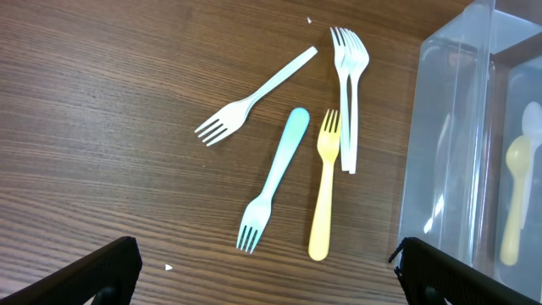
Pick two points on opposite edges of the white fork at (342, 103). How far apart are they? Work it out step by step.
Real span ~ 16.0 cm
Endpoints: (337, 28), (348, 168)
Span in pixels = sqrt((348 - 337)**2 + (168 - 28)**2) = 140 px
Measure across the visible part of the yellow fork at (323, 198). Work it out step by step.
Real span ~ 16.2 cm
Endpoints: (318, 260), (331, 110)
Span in pixels = sqrt((331 - 318)**2 + (260 - 110)**2) = 151 px
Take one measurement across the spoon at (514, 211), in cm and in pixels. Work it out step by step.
Real span ~ 16.2 cm
Endpoints: (512, 264), (519, 137)
Span in pixels = sqrt((519 - 512)**2 + (264 - 137)**2) = 127 px
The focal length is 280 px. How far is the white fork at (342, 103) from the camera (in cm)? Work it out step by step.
Distance from the camera = focal length * real span / span in pixels = 280 * 16.0 / 140 = 32.0 cm
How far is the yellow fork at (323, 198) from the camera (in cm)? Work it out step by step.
Distance from the camera = focal length * real span / span in pixels = 280 * 16.2 / 151 = 30.0 cm
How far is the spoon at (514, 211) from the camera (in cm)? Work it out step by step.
Distance from the camera = focal length * real span / span in pixels = 280 * 16.2 / 127 = 35.7 cm
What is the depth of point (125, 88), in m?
0.27
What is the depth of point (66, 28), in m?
0.26
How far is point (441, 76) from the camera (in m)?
0.29
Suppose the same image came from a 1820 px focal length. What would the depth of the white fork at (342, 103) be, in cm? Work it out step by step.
Distance from the camera = focal length * real span / span in pixels = 1820 * 16.0 / 140 = 208.0 cm
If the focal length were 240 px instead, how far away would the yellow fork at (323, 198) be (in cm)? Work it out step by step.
Distance from the camera = focal length * real span / span in pixels = 240 * 16.2 / 151 = 25.7 cm
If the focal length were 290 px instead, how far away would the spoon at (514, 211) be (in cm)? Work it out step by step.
Distance from the camera = focal length * real span / span in pixels = 290 * 16.2 / 127 = 37.0 cm
